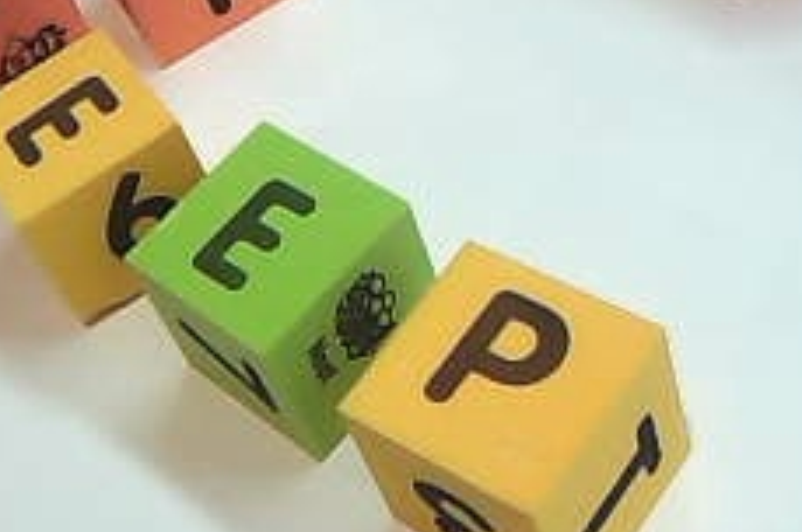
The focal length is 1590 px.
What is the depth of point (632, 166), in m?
0.418
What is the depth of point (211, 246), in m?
0.377
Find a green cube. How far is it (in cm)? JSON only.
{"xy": [281, 274], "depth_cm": 36.6}
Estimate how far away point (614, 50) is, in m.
0.447
